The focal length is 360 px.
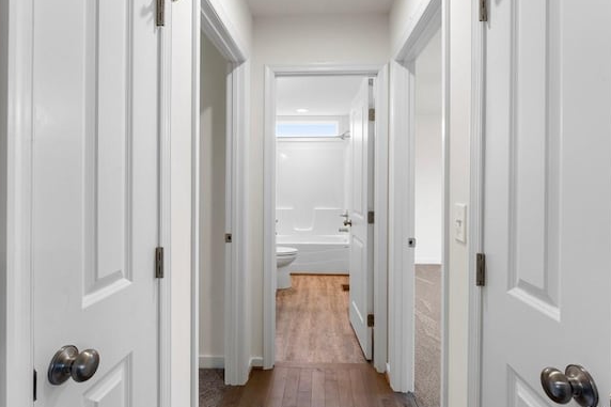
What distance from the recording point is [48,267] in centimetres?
66

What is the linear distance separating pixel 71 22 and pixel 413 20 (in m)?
1.61

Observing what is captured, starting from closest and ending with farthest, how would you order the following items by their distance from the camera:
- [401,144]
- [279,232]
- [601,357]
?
[601,357] → [401,144] → [279,232]

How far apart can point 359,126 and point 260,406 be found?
213 cm

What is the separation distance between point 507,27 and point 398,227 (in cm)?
144

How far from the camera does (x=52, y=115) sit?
0.67m

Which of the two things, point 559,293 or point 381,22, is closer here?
point 559,293

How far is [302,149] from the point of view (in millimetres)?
6119

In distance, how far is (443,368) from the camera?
4.50 feet

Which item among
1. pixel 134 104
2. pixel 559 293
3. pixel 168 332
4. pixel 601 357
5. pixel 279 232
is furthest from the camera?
pixel 279 232

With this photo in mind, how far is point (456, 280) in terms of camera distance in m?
1.30

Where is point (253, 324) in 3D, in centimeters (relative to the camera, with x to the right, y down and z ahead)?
(-36, 84, 252)

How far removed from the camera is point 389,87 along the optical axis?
2398 mm

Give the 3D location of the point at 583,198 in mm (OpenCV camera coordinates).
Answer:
(528, -10, 675)

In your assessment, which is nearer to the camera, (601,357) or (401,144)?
(601,357)

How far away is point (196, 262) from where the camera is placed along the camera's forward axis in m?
1.43

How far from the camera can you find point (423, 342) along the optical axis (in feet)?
9.56

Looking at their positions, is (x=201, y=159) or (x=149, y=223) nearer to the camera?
(x=149, y=223)

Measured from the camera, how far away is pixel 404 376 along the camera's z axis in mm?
2253

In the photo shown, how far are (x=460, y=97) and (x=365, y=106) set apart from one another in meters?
1.53

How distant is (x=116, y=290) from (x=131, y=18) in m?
0.70

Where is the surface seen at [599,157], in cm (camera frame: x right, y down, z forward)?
(52, -8, 63)

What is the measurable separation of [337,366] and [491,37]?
2.26m
